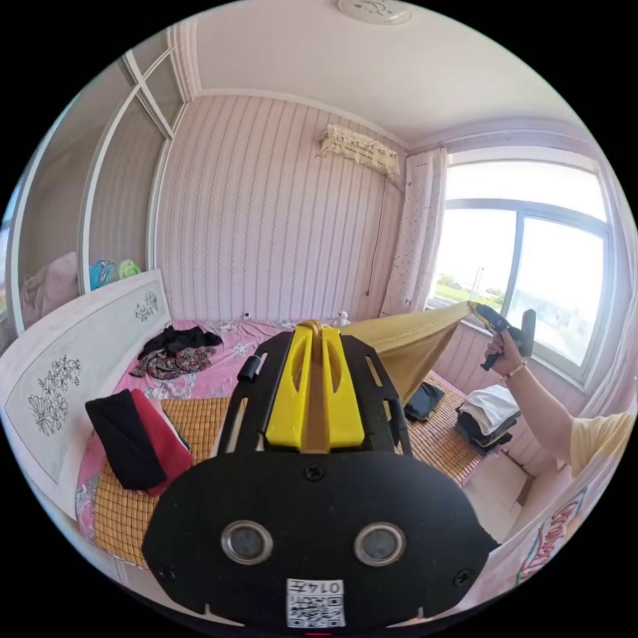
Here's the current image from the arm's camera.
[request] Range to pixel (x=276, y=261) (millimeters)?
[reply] 2019mm
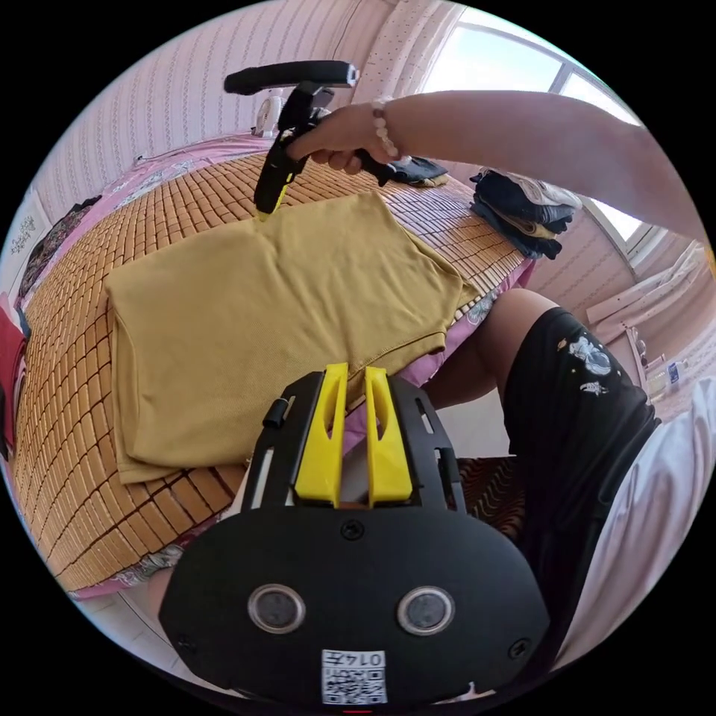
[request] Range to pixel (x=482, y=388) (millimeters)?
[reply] 487mm
